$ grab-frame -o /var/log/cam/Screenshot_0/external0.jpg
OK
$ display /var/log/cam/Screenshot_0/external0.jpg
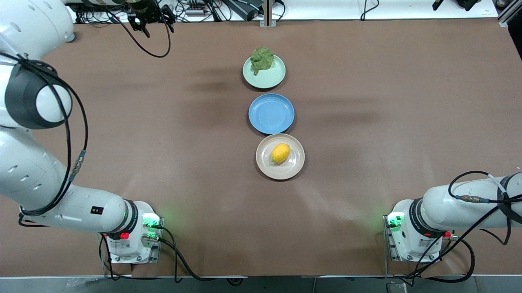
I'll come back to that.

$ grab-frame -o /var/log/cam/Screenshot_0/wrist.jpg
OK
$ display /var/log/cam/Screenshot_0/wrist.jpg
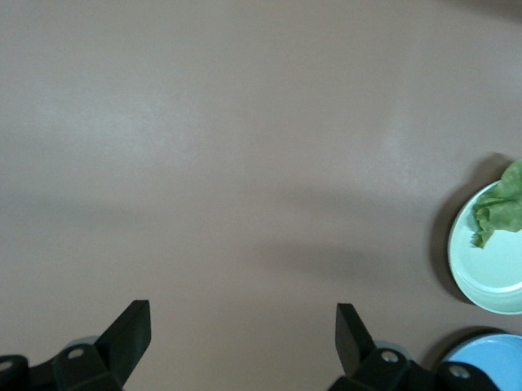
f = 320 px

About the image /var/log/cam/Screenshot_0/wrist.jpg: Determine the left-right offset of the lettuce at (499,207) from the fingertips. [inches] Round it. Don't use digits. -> right by thirteen inches
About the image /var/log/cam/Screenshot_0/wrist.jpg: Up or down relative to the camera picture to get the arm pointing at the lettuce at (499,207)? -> up
